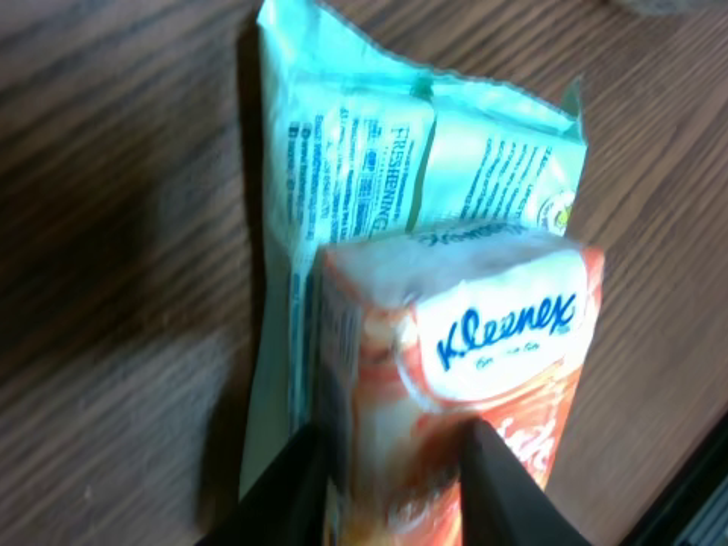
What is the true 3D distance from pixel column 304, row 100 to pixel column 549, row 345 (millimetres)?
60 millimetres.
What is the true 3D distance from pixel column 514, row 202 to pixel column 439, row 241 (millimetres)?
25 millimetres.
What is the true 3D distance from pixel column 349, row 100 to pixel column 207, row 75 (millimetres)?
33 millimetres.
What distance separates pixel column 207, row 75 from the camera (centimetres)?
10 centimetres.
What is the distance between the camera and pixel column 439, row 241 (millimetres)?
88 millimetres.
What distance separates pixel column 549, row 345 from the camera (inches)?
3 inches.
